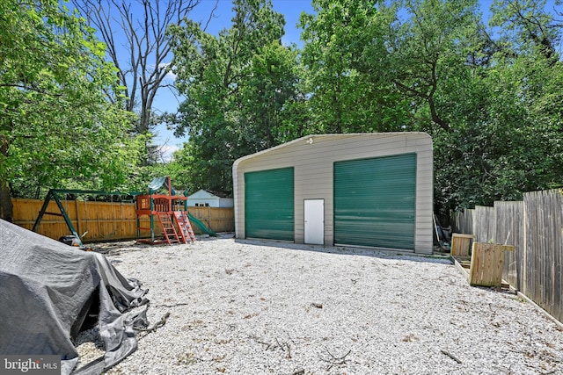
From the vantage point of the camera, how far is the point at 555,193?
10.4 feet

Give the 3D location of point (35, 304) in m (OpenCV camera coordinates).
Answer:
(-2.03, 0.96, 2.20)

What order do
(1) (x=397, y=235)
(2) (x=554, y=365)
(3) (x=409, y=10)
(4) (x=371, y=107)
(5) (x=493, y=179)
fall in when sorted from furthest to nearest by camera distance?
1. (4) (x=371, y=107)
2. (3) (x=409, y=10)
3. (5) (x=493, y=179)
4. (1) (x=397, y=235)
5. (2) (x=554, y=365)

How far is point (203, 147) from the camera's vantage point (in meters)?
19.0

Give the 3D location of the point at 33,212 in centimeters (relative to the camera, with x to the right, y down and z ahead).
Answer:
(-823, 85, 886)

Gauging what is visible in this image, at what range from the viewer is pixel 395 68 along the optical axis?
11.3 metres

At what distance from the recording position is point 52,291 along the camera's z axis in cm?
243

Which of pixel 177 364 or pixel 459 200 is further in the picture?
pixel 459 200

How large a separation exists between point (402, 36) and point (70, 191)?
14.0 m

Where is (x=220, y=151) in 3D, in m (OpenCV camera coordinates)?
(-4.27, -2.52, 18.62)

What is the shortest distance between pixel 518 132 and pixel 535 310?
26.1 feet

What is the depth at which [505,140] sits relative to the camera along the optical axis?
9.34 meters

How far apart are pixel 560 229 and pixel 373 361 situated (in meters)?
2.68

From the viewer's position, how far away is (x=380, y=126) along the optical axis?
1358 cm

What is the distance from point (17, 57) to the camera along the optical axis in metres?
5.14

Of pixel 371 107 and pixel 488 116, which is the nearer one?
pixel 488 116

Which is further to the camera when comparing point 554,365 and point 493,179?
point 493,179

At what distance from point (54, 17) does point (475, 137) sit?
43.6 ft

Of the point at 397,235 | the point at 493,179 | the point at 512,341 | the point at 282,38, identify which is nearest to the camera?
the point at 512,341

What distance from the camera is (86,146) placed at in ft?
23.3

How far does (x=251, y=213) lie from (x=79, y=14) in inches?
326

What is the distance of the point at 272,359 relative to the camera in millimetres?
2402

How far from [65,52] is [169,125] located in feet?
50.2
